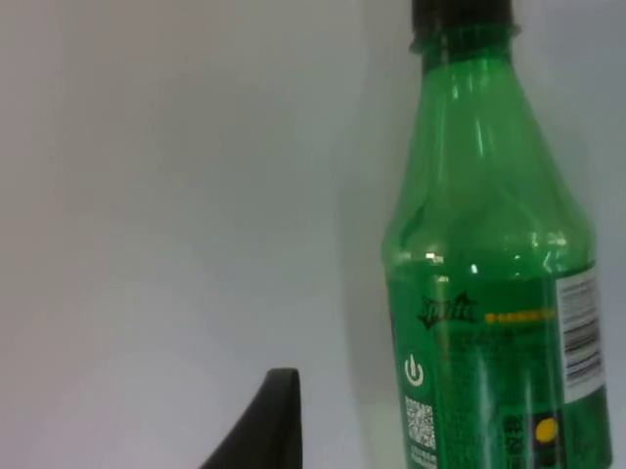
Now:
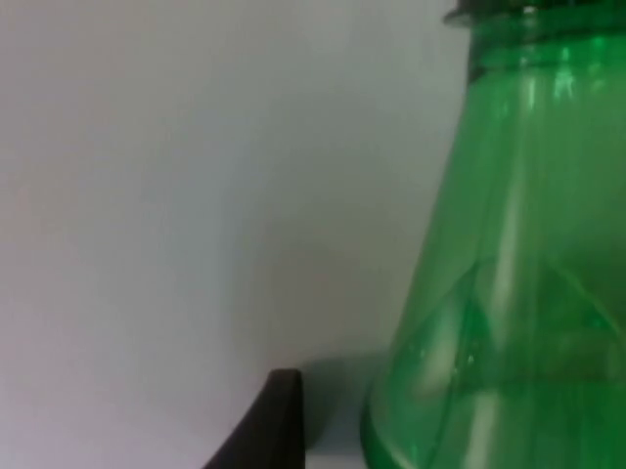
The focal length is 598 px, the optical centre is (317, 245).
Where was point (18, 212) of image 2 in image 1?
[206, 171]
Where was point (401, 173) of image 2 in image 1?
[391, 146]
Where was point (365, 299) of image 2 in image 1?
[376, 214]
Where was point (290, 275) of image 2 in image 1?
[337, 201]
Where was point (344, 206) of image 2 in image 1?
[363, 164]
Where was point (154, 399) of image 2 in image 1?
[268, 268]
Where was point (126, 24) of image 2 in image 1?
[258, 81]
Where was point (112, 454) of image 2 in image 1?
[247, 300]
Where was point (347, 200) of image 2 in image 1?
[364, 161]
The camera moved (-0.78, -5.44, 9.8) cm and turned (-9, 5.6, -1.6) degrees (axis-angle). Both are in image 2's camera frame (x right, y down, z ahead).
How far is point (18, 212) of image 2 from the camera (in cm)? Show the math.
Match in image 1: (206, 171)
Lens distortion: small
With the camera's turn undone = (206, 171) rotated by (9, -5.6, 1.6) degrees = (143, 66)
Shift in y = 66 - 212 = -146 px
Pixels from centre = 66 - 245 = -179 px
Depth = (focal length · move down - pixels from centre · move ahead) / shift = (598 · (-5.44) - (-179) · 9.8) / (-146) = (-3253.12 - (-1754.2)) / (-146) = -1498.92 / (-146) = 10.3 cm
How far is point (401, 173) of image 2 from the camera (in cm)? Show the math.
Match in image 1: (391, 146)
Lens distortion: small
With the camera's turn undone = (391, 146) rotated by (9, -5.6, 1.6) degrees = (338, 49)
Shift in y = 49 - 173 = -124 px
Pixels from centre = 49 - 245 = -196 px
Depth = (focal length · move down - pixels from centre · move ahead) / shift = (598 · (-5.44) - (-196) · 9.8) / (-124) = (-3253.12 - (-1920.8)) / (-124) = -1332.32 / (-124) = 10.7 cm
